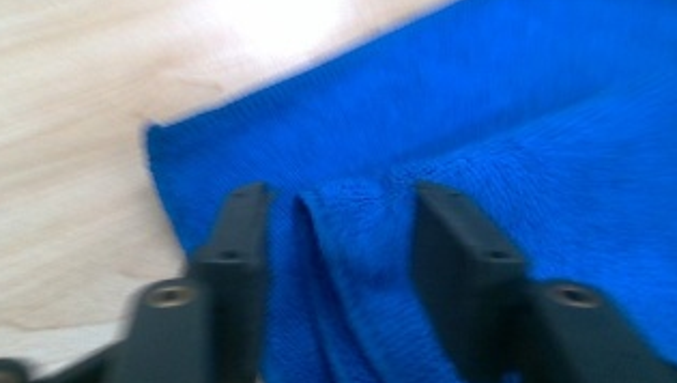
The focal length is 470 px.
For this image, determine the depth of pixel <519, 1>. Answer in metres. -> ~0.221 metres
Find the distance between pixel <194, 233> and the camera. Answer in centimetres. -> ~12.8 centimetres
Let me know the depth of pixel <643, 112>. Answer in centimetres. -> ~18.6 centimetres
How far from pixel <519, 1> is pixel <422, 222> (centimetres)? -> ~16.9 centimetres
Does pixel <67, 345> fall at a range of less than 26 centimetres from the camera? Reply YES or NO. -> YES
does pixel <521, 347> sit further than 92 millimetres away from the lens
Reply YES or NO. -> NO
